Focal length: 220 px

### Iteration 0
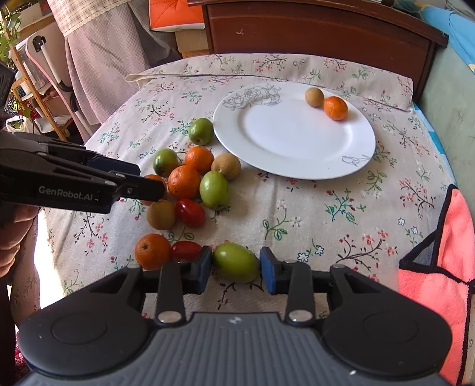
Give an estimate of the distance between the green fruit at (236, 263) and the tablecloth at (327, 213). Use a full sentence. distance from the green fruit at (236, 263) to the tablecloth at (327, 213) is roughly 0.099 meters
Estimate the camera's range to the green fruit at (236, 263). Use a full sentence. The distance from the camera to the green fruit at (236, 263) comes out to 0.144 meters.

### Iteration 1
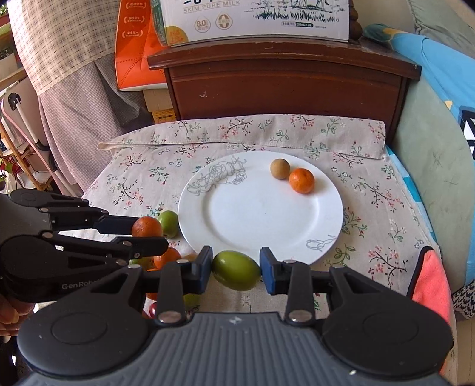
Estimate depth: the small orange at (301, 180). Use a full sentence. The distance from the camera to the small orange at (301, 180) comes out to 0.270 meters.
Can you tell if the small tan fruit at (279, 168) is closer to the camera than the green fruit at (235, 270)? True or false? False
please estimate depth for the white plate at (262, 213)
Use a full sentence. The distance from the camera to the white plate at (262, 213) is 0.267 meters.
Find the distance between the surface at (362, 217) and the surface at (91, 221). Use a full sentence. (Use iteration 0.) The Euclidean distance from the surface at (362, 217) to the surface at (91, 221) measures 0.280 meters.
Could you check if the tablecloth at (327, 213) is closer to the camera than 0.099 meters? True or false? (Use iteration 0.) False
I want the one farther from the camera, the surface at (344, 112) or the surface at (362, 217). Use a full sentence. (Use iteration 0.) From the camera's viewpoint, the farther of the surface at (344, 112) and the surface at (362, 217) is the surface at (344, 112).
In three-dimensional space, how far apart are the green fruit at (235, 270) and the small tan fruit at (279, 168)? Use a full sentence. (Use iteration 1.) The green fruit at (235, 270) and the small tan fruit at (279, 168) are 0.195 meters apart.
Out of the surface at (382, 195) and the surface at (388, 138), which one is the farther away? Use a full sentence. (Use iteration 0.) Seen from the camera, of the surface at (382, 195) and the surface at (388, 138) the further one is the surface at (388, 138).
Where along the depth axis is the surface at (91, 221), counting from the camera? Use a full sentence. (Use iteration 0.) The surface at (91, 221) appears at a camera distance of 0.207 meters.
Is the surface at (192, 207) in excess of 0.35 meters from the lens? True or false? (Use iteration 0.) False
